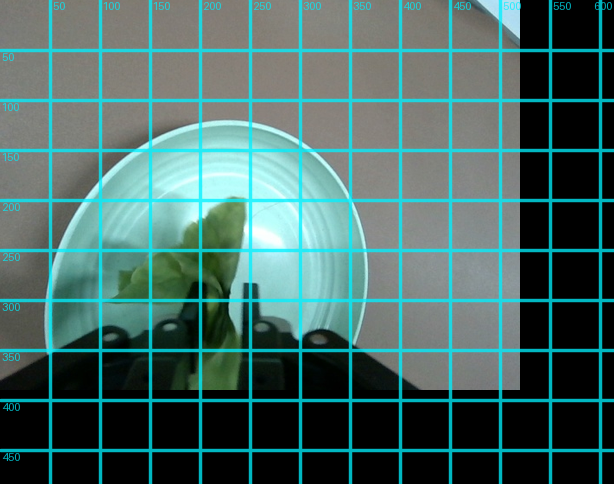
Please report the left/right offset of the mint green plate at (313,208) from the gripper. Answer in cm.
Right: 5.5 centimetres
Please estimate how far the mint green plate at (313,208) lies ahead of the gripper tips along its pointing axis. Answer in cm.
Approx. 6.2 centimetres
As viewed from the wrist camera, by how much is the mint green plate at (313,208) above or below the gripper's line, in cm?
Up: 4.2 centimetres
